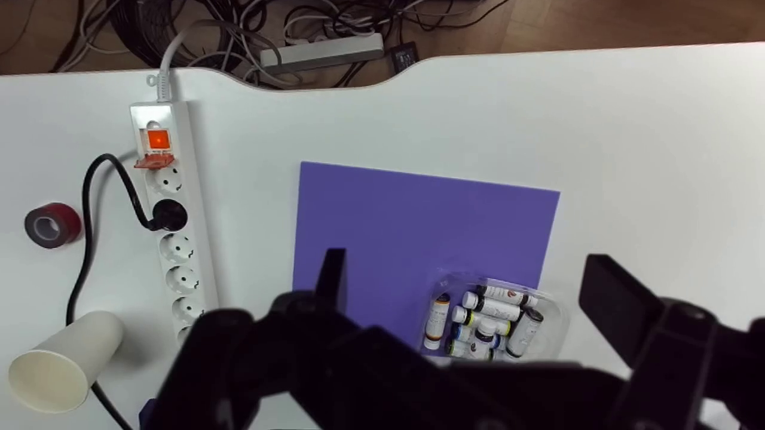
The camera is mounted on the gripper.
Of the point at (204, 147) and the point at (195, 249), the point at (204, 147) is lower.
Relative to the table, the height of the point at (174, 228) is 4.2 cm.
